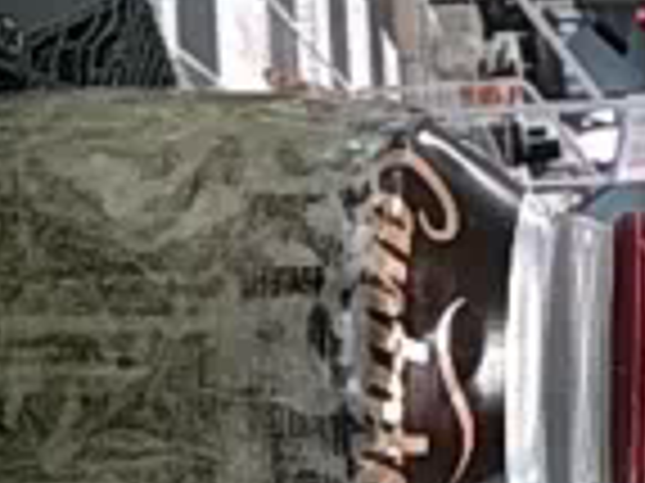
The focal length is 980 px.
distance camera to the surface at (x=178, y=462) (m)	0.117
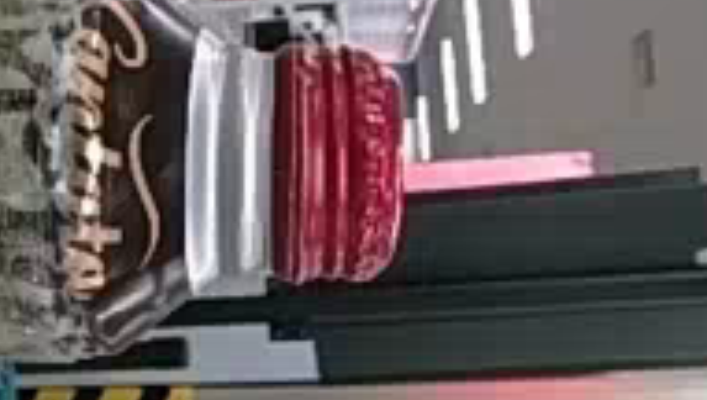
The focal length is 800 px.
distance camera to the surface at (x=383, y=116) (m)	0.134
